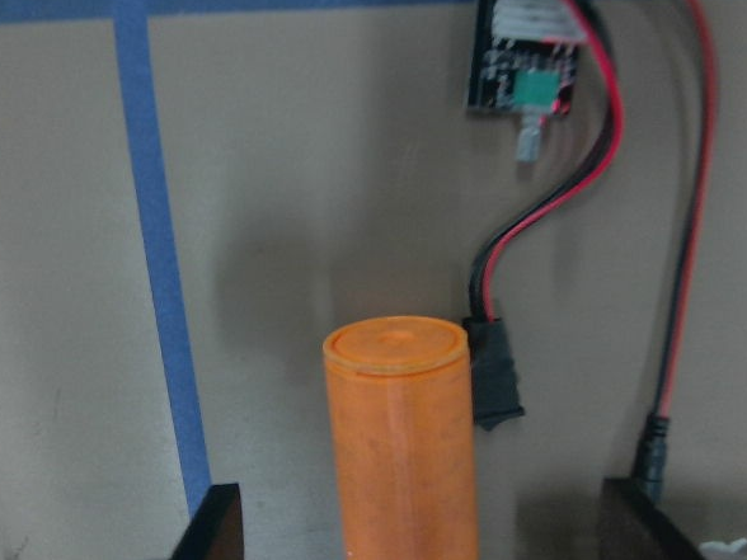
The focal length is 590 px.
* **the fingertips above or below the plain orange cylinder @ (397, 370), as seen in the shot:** below
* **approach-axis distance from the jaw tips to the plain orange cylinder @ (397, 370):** 1.0 cm
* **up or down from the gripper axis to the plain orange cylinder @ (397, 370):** up
